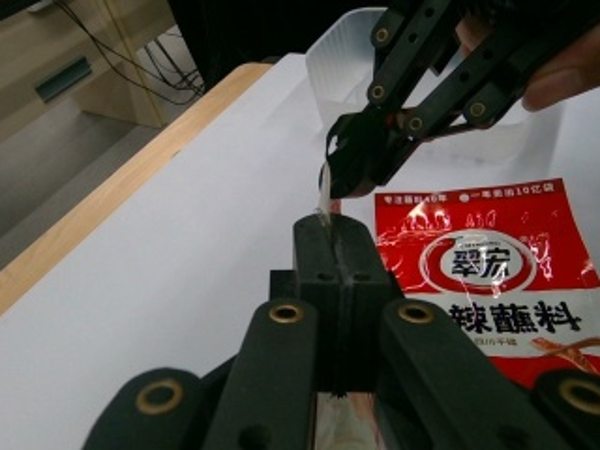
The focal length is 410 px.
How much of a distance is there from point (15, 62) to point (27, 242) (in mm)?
591

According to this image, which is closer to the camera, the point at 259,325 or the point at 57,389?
the point at 259,325

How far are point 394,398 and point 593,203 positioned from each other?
1.211 feet

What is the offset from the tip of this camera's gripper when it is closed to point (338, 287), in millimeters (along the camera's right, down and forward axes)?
(2, 5, -32)

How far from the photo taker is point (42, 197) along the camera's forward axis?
153.7cm

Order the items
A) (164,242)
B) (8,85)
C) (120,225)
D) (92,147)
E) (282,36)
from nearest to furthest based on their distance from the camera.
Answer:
(164,242) → (120,225) → (8,85) → (282,36) → (92,147)

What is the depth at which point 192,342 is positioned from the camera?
0.326m

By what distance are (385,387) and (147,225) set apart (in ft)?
1.305

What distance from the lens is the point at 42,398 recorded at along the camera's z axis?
1.029 ft

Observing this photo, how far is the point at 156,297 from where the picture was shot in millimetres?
363

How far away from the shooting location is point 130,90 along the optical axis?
163.7cm

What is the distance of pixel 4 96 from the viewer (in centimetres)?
120.3

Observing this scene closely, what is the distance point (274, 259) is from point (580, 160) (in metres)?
0.301

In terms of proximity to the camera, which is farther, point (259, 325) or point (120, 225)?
point (120, 225)

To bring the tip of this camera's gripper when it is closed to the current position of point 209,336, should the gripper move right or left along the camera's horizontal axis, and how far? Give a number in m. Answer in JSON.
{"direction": "left", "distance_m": 0.079}

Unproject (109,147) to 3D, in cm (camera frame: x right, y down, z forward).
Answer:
(-81.1, -33.1, 169.9)

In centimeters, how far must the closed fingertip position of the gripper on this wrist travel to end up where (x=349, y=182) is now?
6.6

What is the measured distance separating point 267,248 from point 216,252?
5.0 cm

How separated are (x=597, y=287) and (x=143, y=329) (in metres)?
0.352

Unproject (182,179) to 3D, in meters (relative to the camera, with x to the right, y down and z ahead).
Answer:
(-0.138, -0.054, 0.474)

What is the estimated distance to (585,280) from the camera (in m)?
0.301

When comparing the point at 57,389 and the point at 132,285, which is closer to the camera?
the point at 57,389

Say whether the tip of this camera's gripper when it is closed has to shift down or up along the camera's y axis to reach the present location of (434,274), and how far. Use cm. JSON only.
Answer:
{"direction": "down", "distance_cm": 3.3}

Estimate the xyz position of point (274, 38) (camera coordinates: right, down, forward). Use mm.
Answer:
(-91, -664, 1441)

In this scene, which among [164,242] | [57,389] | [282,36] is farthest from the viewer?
[282,36]

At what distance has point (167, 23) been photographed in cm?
161.0

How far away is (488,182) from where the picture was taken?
0.391 metres
